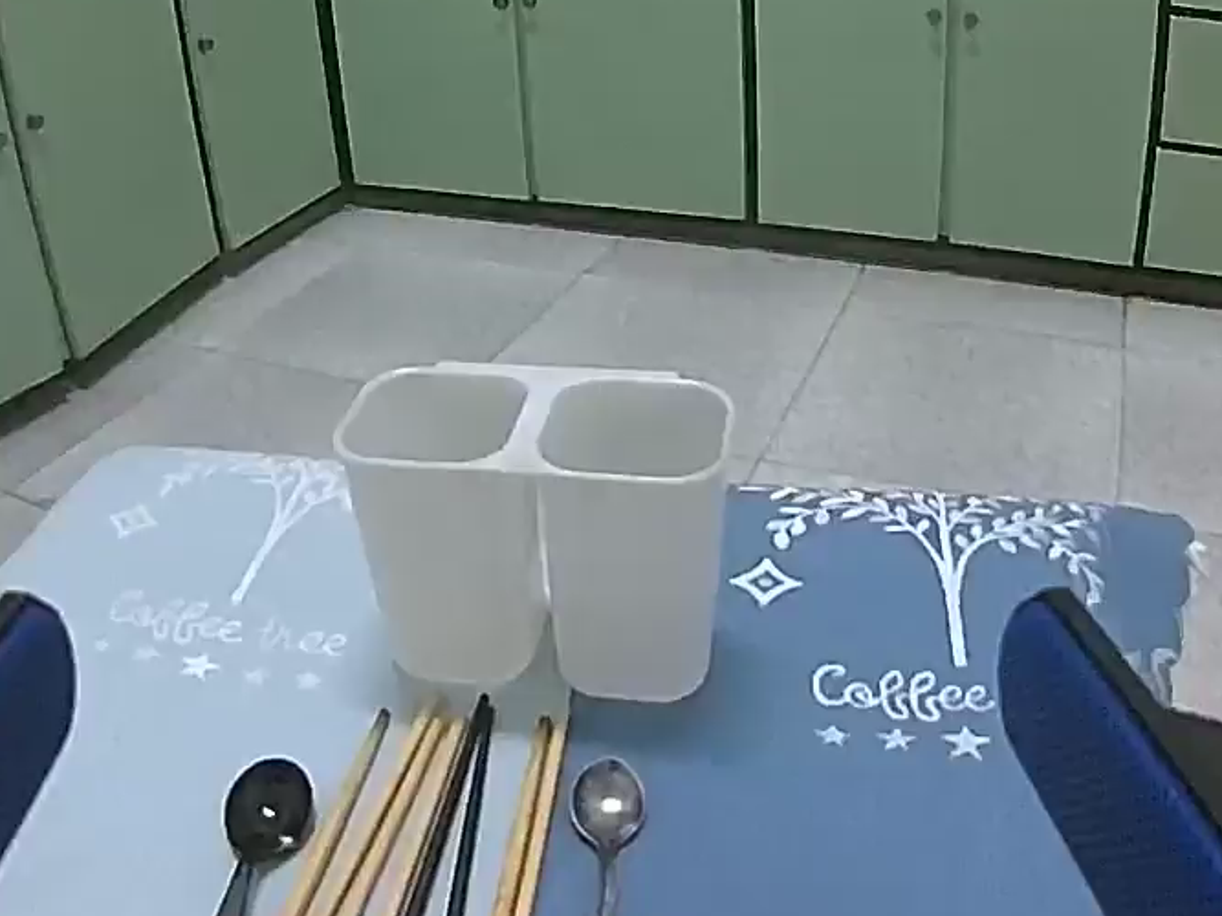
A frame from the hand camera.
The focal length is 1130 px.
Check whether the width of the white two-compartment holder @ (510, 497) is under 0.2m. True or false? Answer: True.
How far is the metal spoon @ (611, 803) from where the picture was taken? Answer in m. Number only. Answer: 0.397
